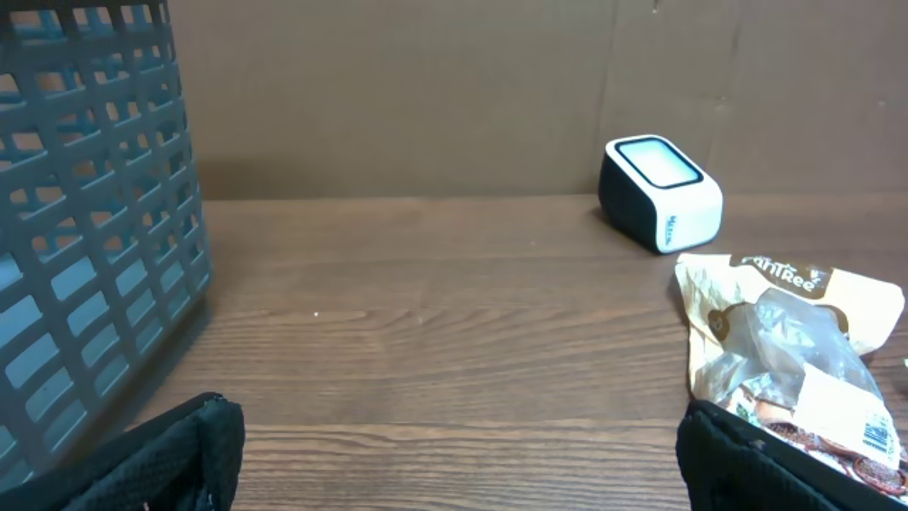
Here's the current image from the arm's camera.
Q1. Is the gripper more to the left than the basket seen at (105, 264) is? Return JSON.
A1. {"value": false}

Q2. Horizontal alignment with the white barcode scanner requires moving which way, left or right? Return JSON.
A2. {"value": "right"}

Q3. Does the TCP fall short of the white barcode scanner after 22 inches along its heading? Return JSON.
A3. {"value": false}

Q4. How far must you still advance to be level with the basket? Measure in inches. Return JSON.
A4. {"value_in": 6.1}

